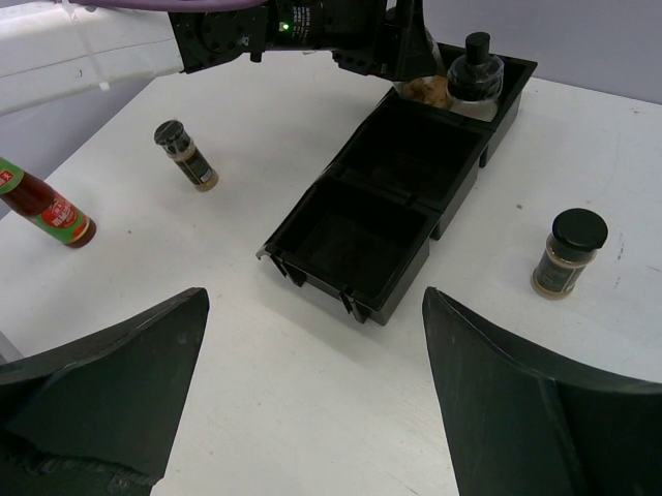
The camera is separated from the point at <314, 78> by 68 cm.
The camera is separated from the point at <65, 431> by 7 cm.
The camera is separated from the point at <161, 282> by 53 cm.
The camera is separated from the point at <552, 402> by 6 cm.
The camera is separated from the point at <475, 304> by 43 cm.
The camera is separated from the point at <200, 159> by 56 cm.
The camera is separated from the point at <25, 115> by 67 cm.
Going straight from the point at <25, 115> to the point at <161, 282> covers 42 cm.
